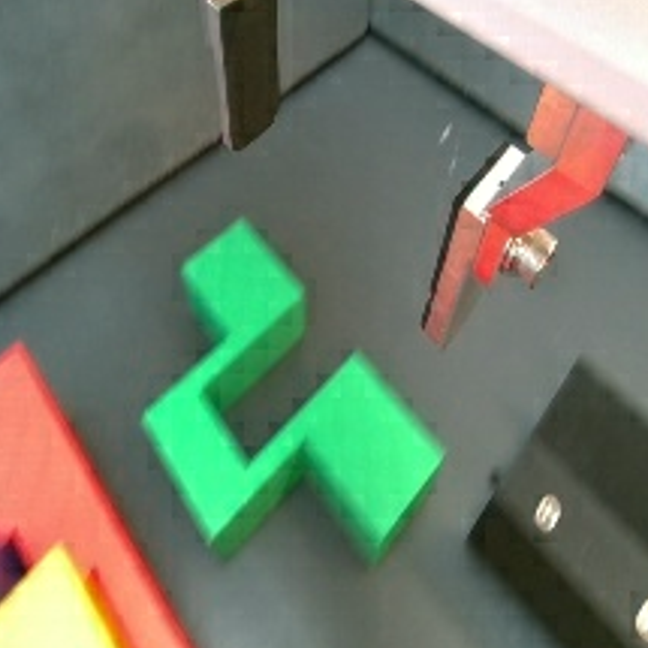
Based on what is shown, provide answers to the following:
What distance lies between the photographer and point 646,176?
33.9cm

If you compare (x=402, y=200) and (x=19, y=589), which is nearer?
(x=19, y=589)

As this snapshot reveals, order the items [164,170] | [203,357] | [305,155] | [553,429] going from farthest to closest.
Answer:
1. [305,155]
2. [164,170]
3. [203,357]
4. [553,429]

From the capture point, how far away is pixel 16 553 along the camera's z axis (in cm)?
17.9

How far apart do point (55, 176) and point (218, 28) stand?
0.211 m

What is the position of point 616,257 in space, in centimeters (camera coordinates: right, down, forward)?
(20.2, -3.5, 33.0)

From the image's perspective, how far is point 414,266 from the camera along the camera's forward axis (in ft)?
1.054

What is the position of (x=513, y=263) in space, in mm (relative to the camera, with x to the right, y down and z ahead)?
(49, -12, 122)

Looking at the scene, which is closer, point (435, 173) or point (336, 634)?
point (336, 634)

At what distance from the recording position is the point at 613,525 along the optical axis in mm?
239

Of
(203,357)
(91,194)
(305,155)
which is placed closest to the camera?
(203,357)

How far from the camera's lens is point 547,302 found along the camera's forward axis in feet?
1.017

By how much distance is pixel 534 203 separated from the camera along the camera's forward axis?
10.8cm

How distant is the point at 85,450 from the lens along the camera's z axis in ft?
0.834

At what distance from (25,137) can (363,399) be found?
249mm

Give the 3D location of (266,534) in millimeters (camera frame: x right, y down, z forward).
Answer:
(-29, 79, 238)

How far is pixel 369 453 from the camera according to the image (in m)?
0.228

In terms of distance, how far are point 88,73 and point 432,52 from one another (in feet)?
0.927

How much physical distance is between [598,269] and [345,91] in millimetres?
226

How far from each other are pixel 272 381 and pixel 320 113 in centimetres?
19.9

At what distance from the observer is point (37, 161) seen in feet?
0.977

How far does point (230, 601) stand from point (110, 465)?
0.284ft

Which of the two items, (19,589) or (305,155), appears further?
(305,155)
